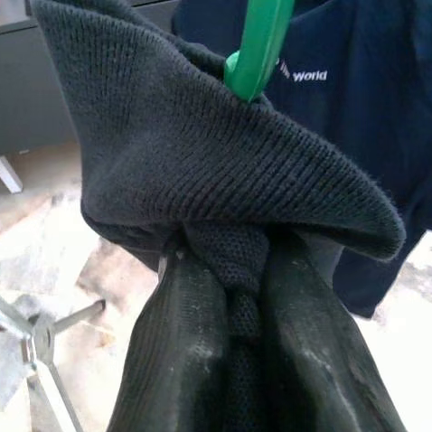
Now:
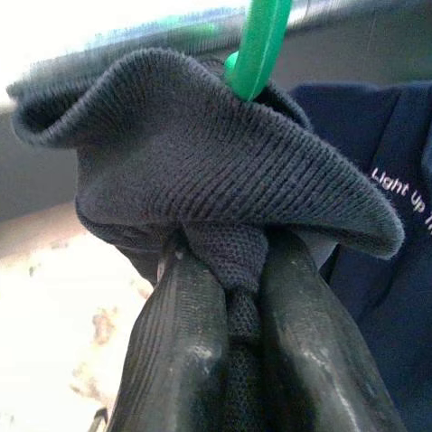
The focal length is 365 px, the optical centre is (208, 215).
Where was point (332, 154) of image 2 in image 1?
on the gripper
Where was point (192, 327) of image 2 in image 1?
on the gripper
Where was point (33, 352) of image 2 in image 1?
[51, 256]
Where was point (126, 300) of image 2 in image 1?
hidden
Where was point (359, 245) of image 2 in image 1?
on the gripper
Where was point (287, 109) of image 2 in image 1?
on the gripper
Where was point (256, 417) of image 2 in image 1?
on the gripper
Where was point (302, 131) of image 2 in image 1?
on the gripper
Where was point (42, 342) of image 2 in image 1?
[58, 250]
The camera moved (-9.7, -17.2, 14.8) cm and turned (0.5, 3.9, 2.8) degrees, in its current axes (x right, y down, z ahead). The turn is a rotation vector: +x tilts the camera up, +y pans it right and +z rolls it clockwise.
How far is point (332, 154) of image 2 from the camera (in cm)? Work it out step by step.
Match in image 1: it moves with the camera, so can't triangulate
Depth by eye ≈ 6.3 cm
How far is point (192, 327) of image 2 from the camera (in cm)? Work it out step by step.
Match in image 1: it moves with the camera, so can't triangulate
Depth by eye ≈ 5.6 cm
